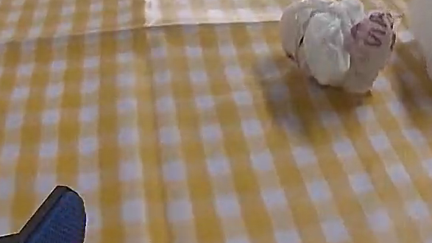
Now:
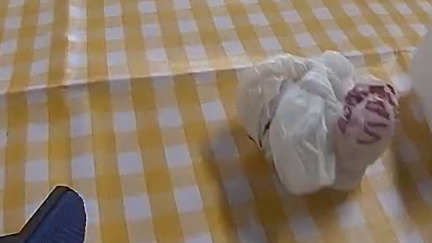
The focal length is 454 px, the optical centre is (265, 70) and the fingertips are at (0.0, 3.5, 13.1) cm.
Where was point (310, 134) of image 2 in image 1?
[332, 37]
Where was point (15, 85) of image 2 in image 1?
[105, 28]
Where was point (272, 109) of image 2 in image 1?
[304, 28]
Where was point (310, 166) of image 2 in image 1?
[332, 58]
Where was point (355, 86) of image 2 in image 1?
[365, 17]
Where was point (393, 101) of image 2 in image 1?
[392, 26]
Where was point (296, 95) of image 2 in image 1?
[321, 15]
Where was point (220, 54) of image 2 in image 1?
[265, 12]
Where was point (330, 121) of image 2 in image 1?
[346, 30]
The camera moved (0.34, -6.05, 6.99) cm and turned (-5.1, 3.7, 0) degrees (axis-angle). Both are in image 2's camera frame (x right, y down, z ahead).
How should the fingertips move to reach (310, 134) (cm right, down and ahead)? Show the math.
Match in image 1: (332, 37)
Lens distortion: small
Corrected for the turn = (332, 37) rotated by (5.1, -3.7, 0) degrees = (303, -4)
Parallax in y = -4 − 134 = -138 px
Pixels from centre = -4 − 70 = -74 px
Depth = (focal length × move down − pixels from centre × move ahead) / parallax = (454 × (-6.05) − (-74) × 6.99) / (-138) = (-2746.7 − (-517.26)) / (-138) = -2229.44 / (-138) = 16.2 cm
Right of the camera = (x − centre x) × depth / focal length = (310 − 265) × 16.2 / 454 = 1.6 cm
Down from the camera = (y − centre y) × depth / focal length = (134 − 70) × 16.2 / 454 = 2.3 cm
From the fingertips = (right, down, depth) − fingertips = (1.6, 2.3, 16.2) − (0.0, 3.5, 13.1) = (1.6, -1.2, 3.1) cm
Between the fingers? no
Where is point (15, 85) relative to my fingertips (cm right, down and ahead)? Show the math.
Match in image 1: (105, 28)
Lens distortion: significant, but it mostly cancels in the depth
Corrected for the turn = (105, 28) rotated by (5.1, -3.7, 0) degrees = (69, -15)
Parallax in y = -15 − 85 = -100 px
Pixels from centre = -15 − 70 = -85 px
Depth = (focal length × move down − pixels from centre × move ahead) / parallax = (454 × (-6.05) − (-85) × 6.99) / (-100) = (-2746.7 − (-594.15)) / (-100) = -2152.55 / (-100) = 21.5 cm
Right of the camera ≈ -13.2 cm
Down from the camera ≈ 0.8 cm
From the fingertips = (right, down, depth) − fingertips = (-13.2, 0.8, 21.5) − (0.0, 3.5, 13.1) = (-13.2, -2.7, 8.4) cm
Between the fingers? no
